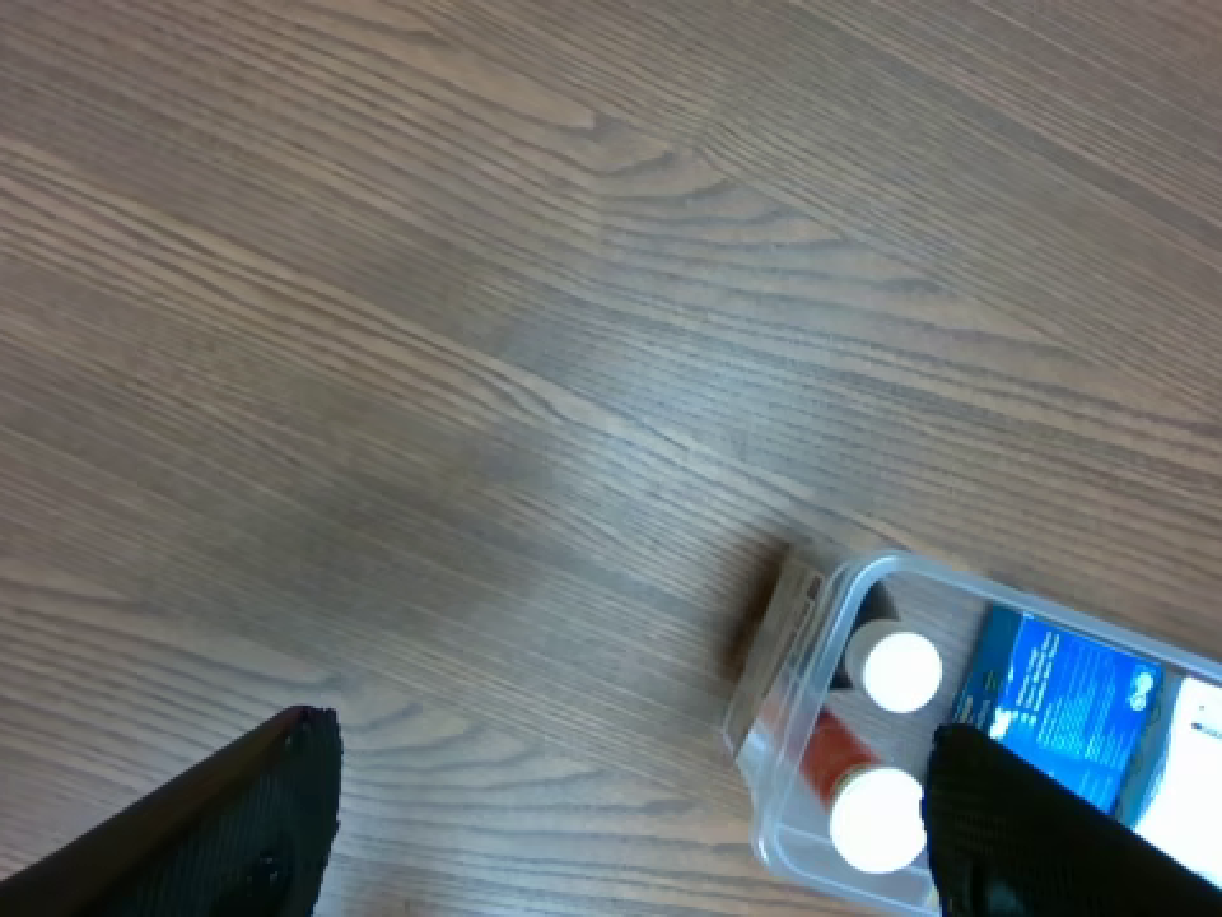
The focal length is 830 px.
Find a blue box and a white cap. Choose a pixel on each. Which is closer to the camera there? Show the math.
Blue box: at (1060, 696), depth ≈ 39.5 cm
White cap: at (899, 666), depth ≈ 29.4 cm
Compare the depths: 29.4 < 39.5
Closer: white cap
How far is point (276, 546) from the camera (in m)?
0.370
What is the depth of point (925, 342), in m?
0.411
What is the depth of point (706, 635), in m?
0.403
